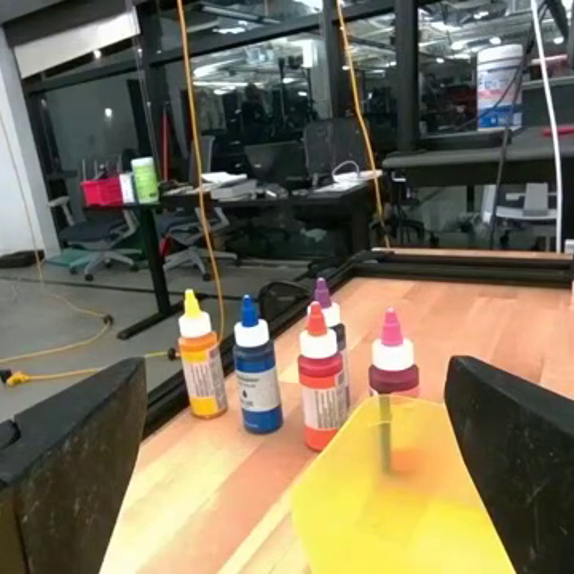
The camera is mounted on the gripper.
If this picture were projected onto a translucent screen, which side would the yellow tray at (x=389, y=517) be on for someone watching from behind it: right or left?
=> Left
If a vertical line through the gripper splits the frame and I delete the piece holding the small bottle cap at (x=195, y=321), is it the left or right piece that gets deleted?
=> Left
Is the gripper's horizontal pixel coordinate smaller or larger than the small bottle cap at (x=195, y=321)'s, when x is measured from the left edge of the camera image?
=> Larger
